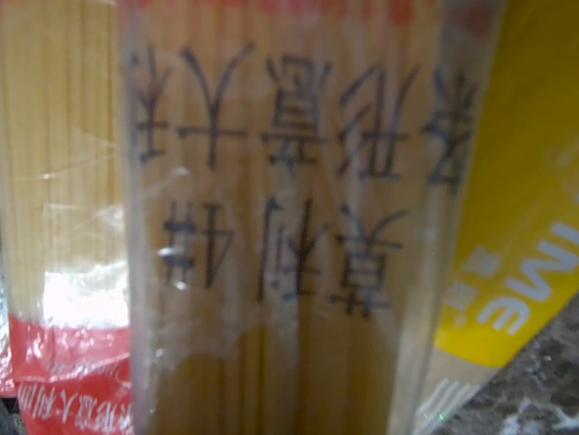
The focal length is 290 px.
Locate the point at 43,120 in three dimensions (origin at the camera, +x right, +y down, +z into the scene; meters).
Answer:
(-0.078, -0.029, 0.085)

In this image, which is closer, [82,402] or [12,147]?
[12,147]

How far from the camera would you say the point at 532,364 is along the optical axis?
0.502 ft

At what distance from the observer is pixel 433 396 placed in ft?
0.412

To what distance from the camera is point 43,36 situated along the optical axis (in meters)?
0.078

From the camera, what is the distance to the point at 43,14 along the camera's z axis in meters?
0.077

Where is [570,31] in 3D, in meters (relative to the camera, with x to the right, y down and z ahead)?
(0.073, -0.046, 0.089)

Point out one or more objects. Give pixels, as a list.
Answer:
- clear bag [270,222]

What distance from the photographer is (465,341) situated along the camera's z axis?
0.115 m

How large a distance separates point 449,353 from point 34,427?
171 mm

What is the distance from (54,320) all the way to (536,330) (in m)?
0.182

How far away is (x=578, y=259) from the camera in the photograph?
0.105m

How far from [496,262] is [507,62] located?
0.057 metres

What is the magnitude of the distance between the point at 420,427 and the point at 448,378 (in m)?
0.029

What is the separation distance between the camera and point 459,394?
0.128 metres

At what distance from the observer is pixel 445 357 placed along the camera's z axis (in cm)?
11.8

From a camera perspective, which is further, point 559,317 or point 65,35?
point 559,317

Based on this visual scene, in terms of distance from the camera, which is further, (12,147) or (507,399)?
(507,399)
